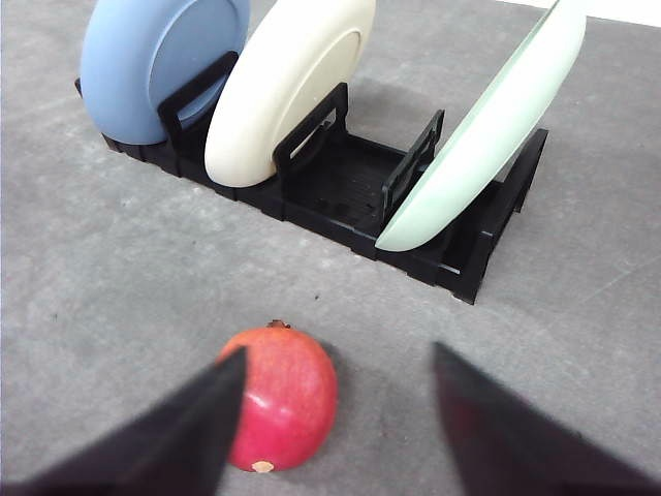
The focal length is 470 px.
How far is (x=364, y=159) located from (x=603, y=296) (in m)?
0.235

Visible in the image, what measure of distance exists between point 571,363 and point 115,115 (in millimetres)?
392

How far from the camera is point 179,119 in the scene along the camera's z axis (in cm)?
44.1

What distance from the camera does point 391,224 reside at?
0.922 feet

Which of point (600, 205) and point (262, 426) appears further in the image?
point (600, 205)

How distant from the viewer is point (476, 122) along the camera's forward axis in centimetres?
23.2

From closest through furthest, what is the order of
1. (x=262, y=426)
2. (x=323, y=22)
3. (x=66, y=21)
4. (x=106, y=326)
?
(x=262, y=426) < (x=323, y=22) < (x=106, y=326) < (x=66, y=21)

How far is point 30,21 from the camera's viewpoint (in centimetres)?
69.6

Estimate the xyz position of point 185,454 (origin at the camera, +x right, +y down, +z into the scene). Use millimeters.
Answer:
(-27, 36, 82)

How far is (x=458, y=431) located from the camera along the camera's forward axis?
0.102m

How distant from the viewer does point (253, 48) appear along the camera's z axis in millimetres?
284

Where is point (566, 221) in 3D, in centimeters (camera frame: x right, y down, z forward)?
(19.1, -2.1, 39.4)

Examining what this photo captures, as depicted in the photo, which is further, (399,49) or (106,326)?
(399,49)

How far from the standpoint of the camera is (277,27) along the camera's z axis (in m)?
0.281

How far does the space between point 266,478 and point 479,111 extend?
0.242 meters

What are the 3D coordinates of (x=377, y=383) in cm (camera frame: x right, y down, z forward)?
(2.6, 9.3, 31.6)

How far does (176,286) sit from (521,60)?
0.291 m

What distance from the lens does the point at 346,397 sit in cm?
31.2

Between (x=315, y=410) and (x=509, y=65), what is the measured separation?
0.208 m

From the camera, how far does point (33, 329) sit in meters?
0.358

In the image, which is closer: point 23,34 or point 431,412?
point 431,412

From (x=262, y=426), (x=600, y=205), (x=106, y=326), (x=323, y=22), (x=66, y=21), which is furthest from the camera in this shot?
(x=66, y=21)

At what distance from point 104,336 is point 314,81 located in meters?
0.245
